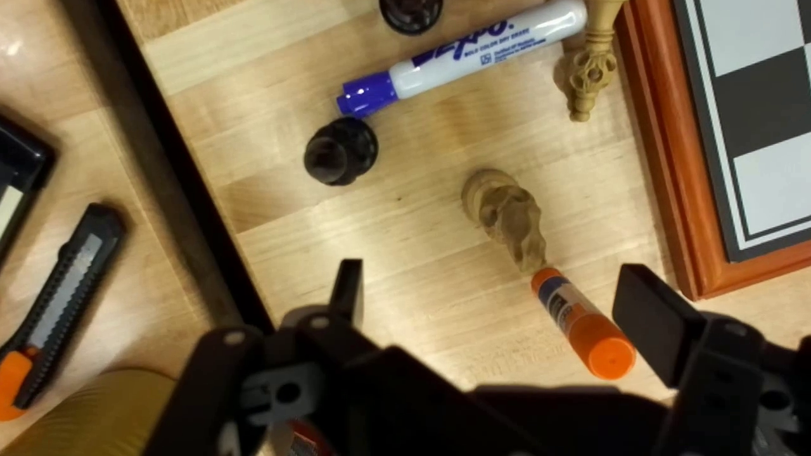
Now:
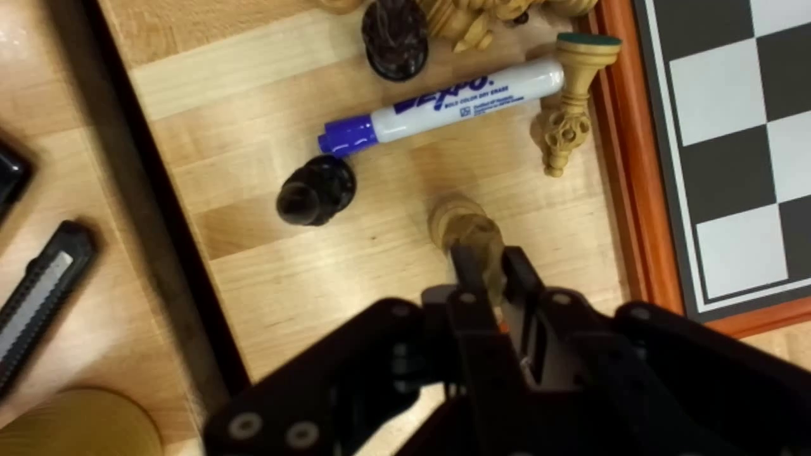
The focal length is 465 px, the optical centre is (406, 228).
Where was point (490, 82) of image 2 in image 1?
[510, 26]
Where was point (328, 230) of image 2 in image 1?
[353, 193]
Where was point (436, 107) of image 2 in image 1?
[455, 57]
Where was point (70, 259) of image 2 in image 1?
[100, 242]
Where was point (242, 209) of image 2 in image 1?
[265, 179]
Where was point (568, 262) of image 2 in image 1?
[599, 210]
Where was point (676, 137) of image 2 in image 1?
[708, 67]
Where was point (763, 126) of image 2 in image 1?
[801, 49]
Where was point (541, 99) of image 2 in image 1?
[563, 40]
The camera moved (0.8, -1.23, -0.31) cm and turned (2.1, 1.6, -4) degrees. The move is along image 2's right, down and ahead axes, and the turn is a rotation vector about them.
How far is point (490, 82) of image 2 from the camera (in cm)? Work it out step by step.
Same point in image 1: (510, 26)
Lens distortion: small
With the camera's turn undone = (510, 26) rotated by (-2.1, -1.6, 4) degrees = (508, 54)
Disparity in y = 54 − 82 = -28 px
Pixels from centre = 54 − 228 = -174 px
Depth = (focal length × move down − pixels from centre × move ahead) ÷ disparity = (465 × (-1.23) − (-174) × (-0.31)) ÷ (-28) = (-571.95 − 53.94) ÷ (-28) = -625.89 ÷ (-28) = 22.4 cm
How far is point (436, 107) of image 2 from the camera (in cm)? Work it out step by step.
Same point in image 1: (455, 57)
Lens distortion: small
With the camera's turn undone = (455, 57) rotated by (-2.1, -1.6, 4) degrees = (452, 80)
Disparity in y = 80 − 107 = -27 px
Pixels from centre = 80 − 228 = -148 px
Depth = (focal length × move down − pixels from centre × move ahead) ÷ disparity = (465 × (-1.23) − (-148) × (-0.31)) ÷ (-27) = (-571.95 − 45.88) ÷ (-27) = -617.83 ÷ (-27) = 22.9 cm
